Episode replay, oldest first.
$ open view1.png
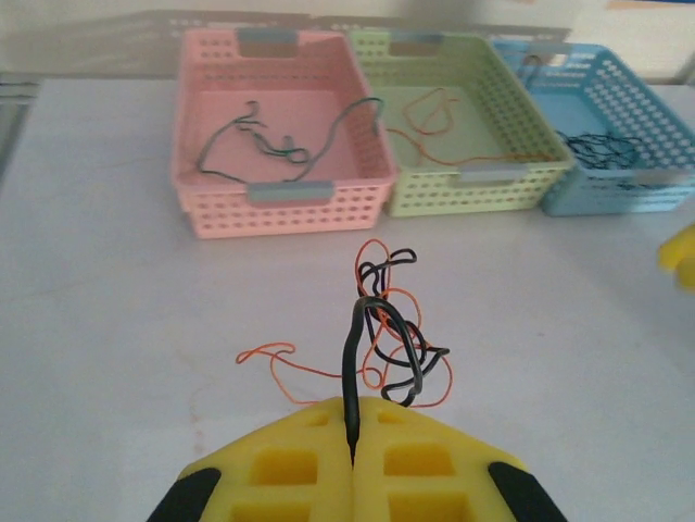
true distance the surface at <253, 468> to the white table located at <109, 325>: 0.361m
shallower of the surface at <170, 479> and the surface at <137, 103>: The surface at <170, 479>
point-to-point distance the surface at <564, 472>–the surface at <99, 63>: 0.745m
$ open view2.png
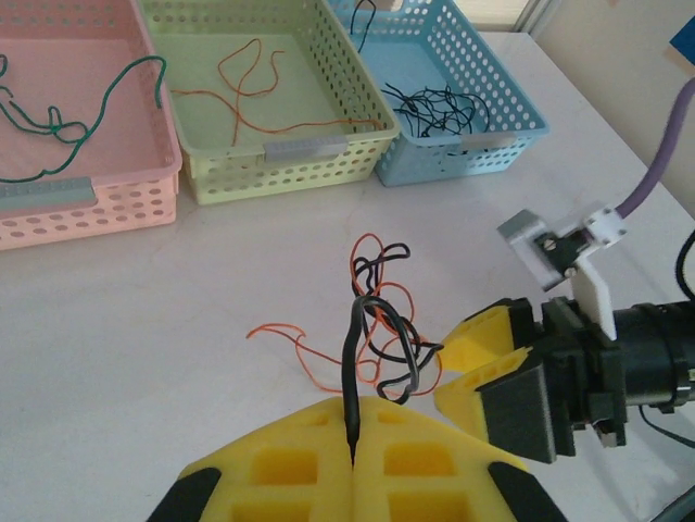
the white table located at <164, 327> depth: 0.344m
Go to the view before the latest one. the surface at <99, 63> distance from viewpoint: 0.603m
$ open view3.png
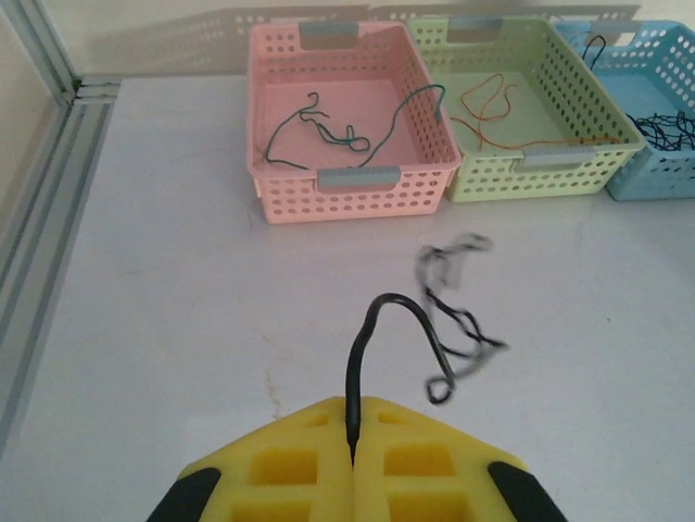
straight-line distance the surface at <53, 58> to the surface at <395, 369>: 0.636m
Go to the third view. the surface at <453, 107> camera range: 0.605m
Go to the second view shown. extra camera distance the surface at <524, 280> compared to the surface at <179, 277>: 0.109m
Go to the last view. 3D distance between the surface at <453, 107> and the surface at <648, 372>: 0.407m
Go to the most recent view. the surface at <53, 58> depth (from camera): 0.598m
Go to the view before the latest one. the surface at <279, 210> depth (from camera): 0.435m
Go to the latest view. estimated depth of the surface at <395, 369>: 0.377m
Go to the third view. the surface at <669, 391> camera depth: 0.377m
